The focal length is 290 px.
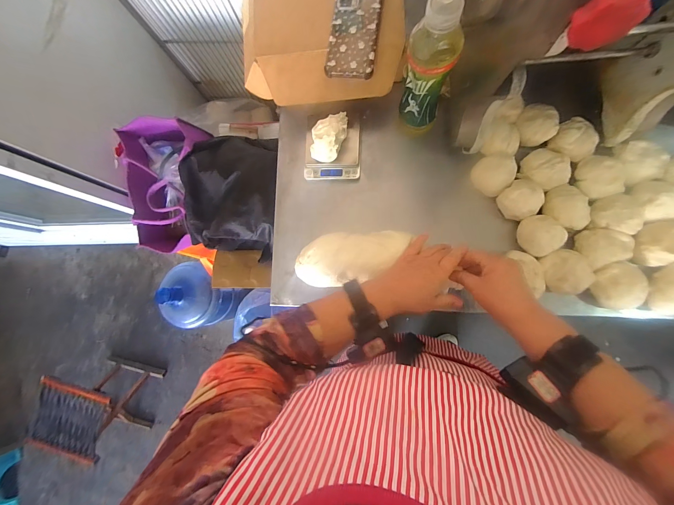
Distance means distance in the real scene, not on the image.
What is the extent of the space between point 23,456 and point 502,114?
7.332 ft

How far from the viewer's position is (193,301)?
99.3 centimetres

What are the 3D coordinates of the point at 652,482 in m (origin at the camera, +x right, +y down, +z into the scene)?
(0.263, 0.192, 0.243)

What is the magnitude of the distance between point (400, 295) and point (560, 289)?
0.883ft

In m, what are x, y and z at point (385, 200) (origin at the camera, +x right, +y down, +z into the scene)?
(0.093, -0.099, 0.555)

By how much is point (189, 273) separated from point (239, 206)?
0.599 metres

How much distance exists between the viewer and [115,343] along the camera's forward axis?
1392 mm

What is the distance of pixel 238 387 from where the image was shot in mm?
286

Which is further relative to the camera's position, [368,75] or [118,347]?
[118,347]

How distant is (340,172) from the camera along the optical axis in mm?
539

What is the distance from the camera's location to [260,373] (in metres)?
0.314

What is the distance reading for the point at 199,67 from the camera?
3.442 feet

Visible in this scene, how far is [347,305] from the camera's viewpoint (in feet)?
1.213

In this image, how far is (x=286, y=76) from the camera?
50.0cm

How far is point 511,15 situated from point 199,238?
674 mm

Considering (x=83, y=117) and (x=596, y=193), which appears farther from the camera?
(x=83, y=117)

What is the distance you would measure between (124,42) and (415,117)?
0.881 metres

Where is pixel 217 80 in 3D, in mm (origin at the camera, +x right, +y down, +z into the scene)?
(-450, -651, 1099)

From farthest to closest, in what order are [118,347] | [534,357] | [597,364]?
[118,347] > [534,357] > [597,364]

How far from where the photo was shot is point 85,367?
141.8cm

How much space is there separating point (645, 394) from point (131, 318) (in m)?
1.699

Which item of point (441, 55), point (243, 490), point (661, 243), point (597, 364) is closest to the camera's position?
point (243, 490)

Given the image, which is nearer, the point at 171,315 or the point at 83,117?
the point at 83,117
